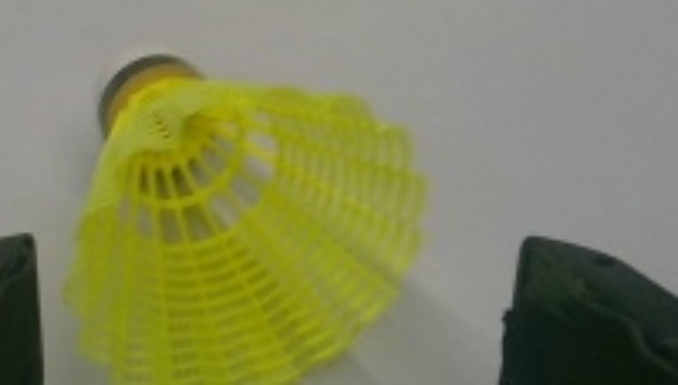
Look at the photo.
Tell me how far into the scene the surface at (x=460, y=89) sits, measured from the camera. In cm, please. Roughly is fine.
21 cm
The surface at (x=86, y=52) closer than the surface at (x=578, y=302)? (Y/N)
N
Give me the depth of the surface at (x=11, y=65). In cm, please. Roughly is fine.
19 cm
What's the difference between how far the surface at (x=295, y=65) is and how far the surface at (x=170, y=184) is from the camera (cm)? Roughly is fine.
5 cm
So how far away from us is the surface at (x=662, y=346) in this picture (cm)? Roughly is fine.
8 cm
